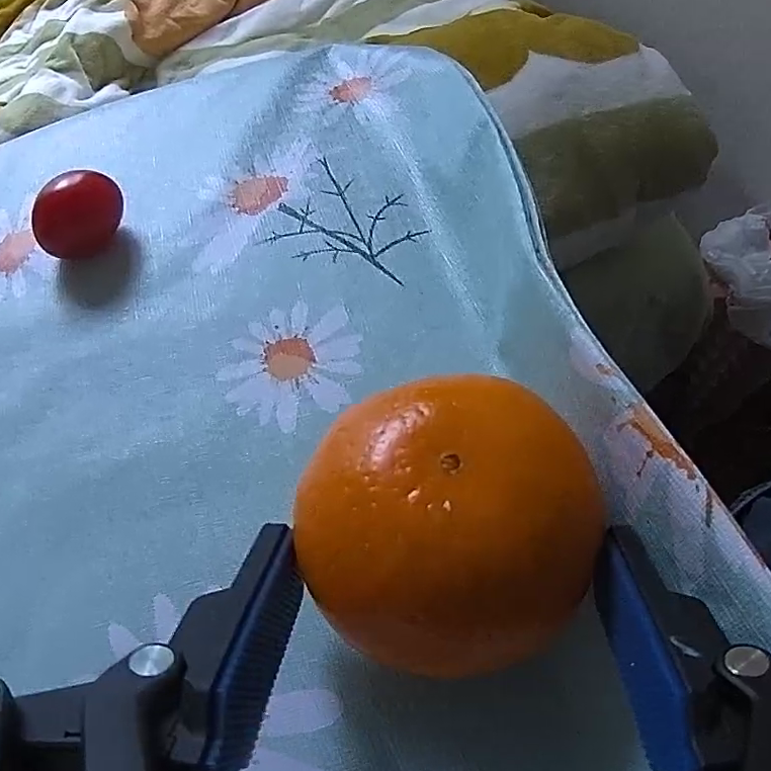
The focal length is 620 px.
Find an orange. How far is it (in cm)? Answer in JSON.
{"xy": [450, 511], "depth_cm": 9.6}
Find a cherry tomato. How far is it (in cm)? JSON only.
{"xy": [79, 204], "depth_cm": 17.2}
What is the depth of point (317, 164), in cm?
21.6
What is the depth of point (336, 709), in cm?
12.0
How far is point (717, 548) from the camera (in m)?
0.092
